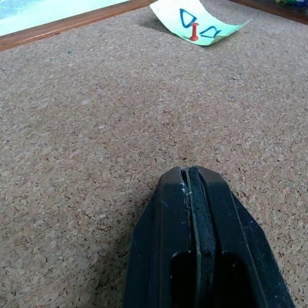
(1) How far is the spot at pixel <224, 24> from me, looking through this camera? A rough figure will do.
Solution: around 226 mm
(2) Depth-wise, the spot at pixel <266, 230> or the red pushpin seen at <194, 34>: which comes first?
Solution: the spot at pixel <266, 230>
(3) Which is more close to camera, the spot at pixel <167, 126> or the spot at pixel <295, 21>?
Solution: the spot at pixel <167, 126>
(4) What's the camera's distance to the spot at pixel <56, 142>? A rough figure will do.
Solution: around 125 mm
